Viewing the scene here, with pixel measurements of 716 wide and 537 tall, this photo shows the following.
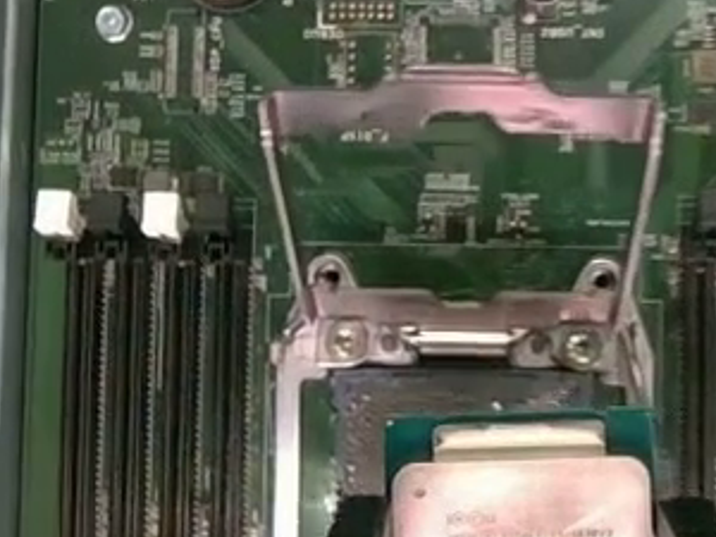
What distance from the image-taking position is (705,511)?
147 mm

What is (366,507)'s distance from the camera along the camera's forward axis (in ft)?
0.511

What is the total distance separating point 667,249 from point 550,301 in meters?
0.026

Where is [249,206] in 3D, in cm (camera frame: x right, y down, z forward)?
(-2.2, -1.3, 19.8)

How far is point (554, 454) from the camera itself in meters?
0.160

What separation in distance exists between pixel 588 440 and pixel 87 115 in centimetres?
12.0

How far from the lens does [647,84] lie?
187mm

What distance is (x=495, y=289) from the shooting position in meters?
0.192

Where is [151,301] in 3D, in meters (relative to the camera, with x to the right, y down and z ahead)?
(-0.041, 0.006, 0.199)

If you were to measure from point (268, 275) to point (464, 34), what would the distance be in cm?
6.4

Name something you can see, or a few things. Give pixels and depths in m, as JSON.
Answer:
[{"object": "cpu cover", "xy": [457, 184], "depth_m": 0.193}]

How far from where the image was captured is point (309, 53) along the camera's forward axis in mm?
196

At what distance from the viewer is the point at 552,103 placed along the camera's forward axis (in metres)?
0.188

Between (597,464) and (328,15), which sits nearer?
(597,464)

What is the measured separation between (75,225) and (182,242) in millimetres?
20

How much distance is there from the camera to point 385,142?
0.193 metres

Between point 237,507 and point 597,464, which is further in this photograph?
point 237,507
